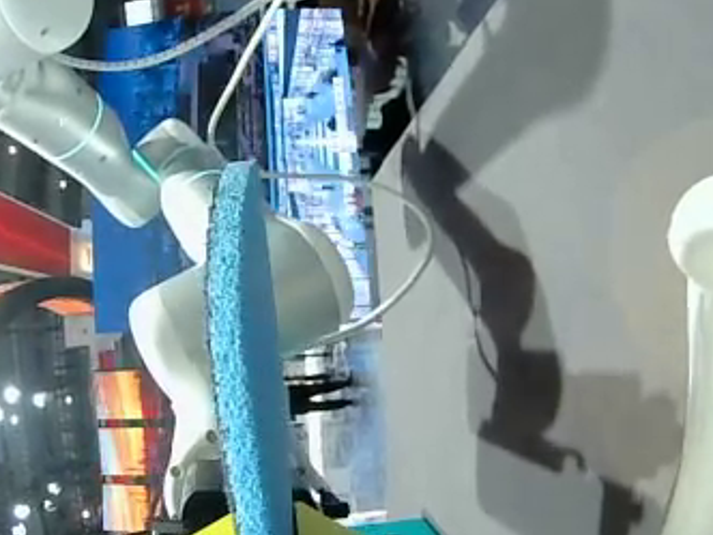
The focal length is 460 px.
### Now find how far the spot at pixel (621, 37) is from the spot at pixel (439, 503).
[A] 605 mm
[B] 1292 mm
A

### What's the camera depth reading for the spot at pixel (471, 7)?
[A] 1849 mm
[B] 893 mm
A

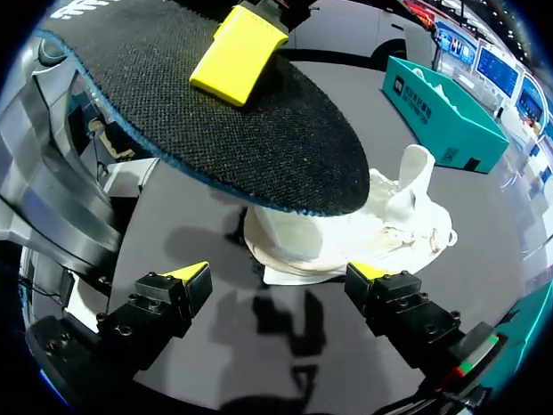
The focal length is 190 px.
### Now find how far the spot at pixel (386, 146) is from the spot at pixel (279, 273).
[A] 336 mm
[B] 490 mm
A

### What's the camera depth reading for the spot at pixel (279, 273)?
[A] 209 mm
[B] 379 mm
A

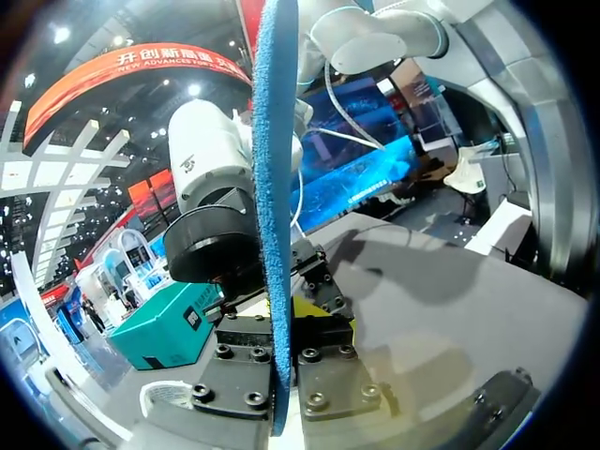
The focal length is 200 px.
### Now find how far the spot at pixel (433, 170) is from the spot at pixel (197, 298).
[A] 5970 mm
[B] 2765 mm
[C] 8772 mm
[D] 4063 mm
D

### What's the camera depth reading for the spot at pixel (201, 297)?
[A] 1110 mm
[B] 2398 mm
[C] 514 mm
C

